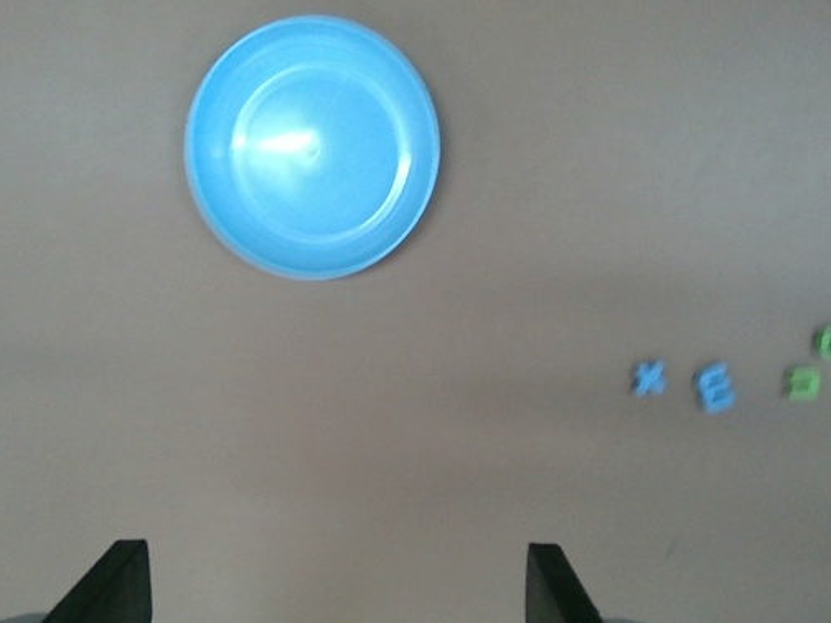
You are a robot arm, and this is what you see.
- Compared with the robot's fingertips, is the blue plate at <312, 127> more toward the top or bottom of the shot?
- Top.
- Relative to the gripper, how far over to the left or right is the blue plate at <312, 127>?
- Left 1.7 in.
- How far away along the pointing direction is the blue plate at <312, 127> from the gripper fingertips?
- 14.7 in.
